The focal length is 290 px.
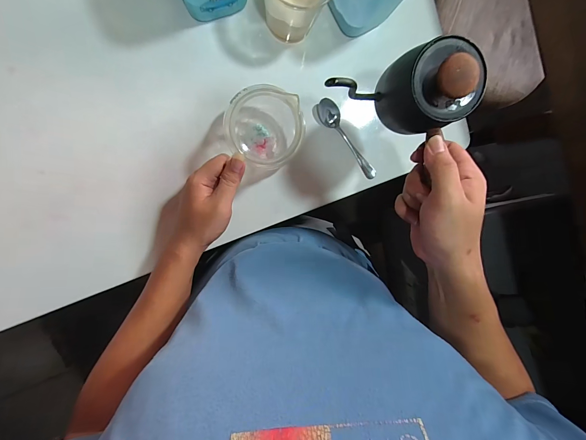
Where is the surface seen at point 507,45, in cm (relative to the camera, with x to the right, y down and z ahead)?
(47.5, -38.7, 63.9)

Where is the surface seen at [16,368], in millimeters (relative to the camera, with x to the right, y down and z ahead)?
(-1234, 663, 1290)

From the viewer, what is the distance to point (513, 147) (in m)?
0.929

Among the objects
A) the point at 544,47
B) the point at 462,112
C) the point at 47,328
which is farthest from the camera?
the point at 47,328

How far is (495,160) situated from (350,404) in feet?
3.664

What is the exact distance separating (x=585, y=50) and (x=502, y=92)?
0.396 metres

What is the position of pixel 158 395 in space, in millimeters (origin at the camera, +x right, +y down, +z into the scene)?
(-89, 116, 191)

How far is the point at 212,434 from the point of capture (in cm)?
15.8

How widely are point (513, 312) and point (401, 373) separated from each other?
2.000 feet

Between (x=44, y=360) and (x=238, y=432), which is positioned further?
(x=44, y=360)

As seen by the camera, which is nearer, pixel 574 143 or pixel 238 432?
pixel 238 432

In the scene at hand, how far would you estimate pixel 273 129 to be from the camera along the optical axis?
0.422 metres

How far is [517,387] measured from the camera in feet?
0.968

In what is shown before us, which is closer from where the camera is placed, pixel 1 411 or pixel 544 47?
pixel 544 47

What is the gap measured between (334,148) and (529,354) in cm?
64.3

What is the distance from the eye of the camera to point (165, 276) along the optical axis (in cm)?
32.0

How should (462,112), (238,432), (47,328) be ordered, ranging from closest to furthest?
(238,432) → (462,112) → (47,328)

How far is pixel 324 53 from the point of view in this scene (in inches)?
16.63

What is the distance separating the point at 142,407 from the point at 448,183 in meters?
0.284

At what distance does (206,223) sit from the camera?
1.033ft

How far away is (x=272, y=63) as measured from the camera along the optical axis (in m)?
0.412

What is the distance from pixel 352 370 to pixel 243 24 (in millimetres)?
438

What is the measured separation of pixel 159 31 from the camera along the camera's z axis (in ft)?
1.314
